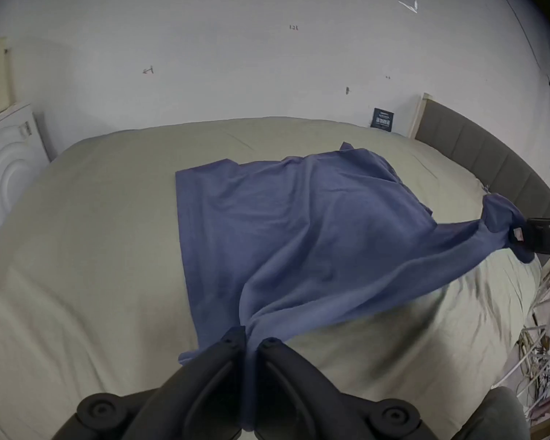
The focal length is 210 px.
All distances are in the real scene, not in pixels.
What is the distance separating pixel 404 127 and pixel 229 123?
119.1 cm

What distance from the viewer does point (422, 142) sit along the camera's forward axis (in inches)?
42.64

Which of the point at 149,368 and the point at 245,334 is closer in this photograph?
the point at 245,334

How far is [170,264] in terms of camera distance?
24.9 cm

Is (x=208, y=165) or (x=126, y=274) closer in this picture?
(x=126, y=274)

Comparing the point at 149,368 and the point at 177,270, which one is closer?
the point at 149,368

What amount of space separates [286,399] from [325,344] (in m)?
0.166

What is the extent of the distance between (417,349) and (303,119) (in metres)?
0.988

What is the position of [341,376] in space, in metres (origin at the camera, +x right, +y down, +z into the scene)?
(0.077, 0.163, 0.171)

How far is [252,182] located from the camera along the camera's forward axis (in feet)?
1.335

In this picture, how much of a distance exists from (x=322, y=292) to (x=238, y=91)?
0.934 m

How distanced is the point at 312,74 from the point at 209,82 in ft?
1.617

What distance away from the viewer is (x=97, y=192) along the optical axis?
1.159 ft

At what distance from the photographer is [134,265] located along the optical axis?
0.780 ft

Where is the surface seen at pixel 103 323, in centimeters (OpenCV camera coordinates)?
(-20.6, 12.1, 16.8)

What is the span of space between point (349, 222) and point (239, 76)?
0.839 metres

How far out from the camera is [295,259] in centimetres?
27.3

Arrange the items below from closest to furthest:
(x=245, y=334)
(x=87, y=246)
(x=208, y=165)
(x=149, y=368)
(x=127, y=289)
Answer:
1. (x=245, y=334)
2. (x=149, y=368)
3. (x=127, y=289)
4. (x=87, y=246)
5. (x=208, y=165)

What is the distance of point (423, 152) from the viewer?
0.880m

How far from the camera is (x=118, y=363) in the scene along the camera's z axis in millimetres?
141

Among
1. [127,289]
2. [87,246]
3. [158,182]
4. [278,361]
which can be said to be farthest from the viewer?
[158,182]

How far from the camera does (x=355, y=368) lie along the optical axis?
179 mm

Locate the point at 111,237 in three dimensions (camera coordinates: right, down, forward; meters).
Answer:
(-0.268, 0.021, 0.268)
